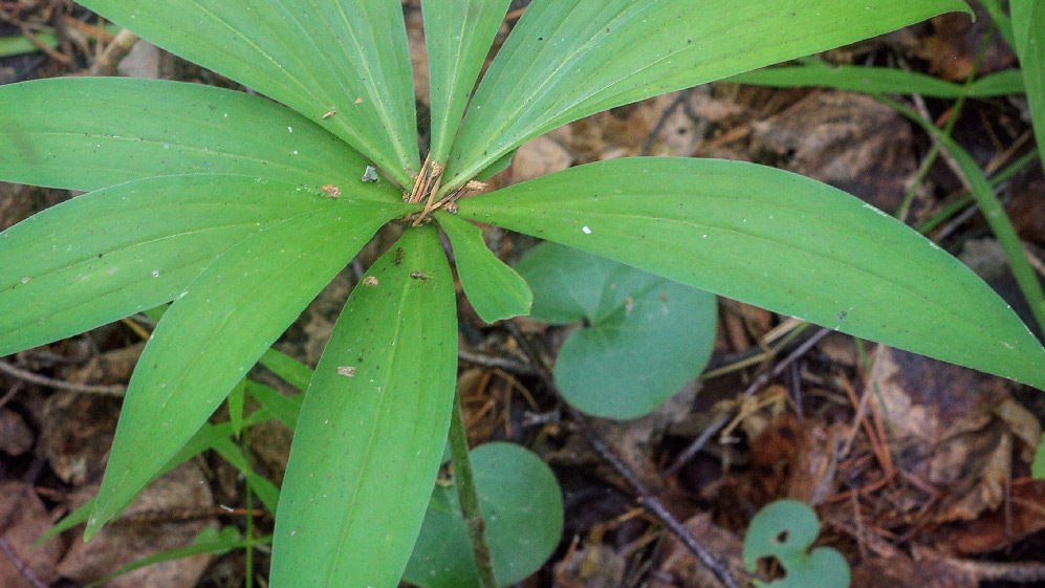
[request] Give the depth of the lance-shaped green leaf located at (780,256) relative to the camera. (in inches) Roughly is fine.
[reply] 11 inches
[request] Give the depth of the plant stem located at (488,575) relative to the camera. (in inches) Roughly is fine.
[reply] 13 inches
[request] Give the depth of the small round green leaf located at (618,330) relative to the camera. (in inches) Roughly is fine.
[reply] 15 inches
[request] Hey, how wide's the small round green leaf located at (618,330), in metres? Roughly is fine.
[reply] 0.06 metres
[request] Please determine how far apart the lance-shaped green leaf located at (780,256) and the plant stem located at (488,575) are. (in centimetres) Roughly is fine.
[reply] 11 centimetres
